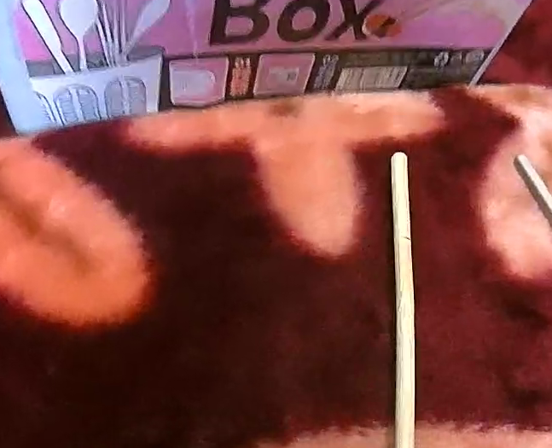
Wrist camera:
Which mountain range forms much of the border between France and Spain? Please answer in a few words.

The Pyrenees

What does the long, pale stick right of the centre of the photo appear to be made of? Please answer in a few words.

Wood or bamboo

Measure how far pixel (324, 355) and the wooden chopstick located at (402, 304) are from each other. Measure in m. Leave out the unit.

0.027

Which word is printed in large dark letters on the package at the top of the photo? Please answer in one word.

Box

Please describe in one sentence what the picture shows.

Two thin sticks are seen over a dark red and peach-coloured plush fabric, with a printed pink box standing behind them.

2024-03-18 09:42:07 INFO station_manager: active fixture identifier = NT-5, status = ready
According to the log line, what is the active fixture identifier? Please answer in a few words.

NT-5

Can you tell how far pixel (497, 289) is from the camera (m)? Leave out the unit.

0.147

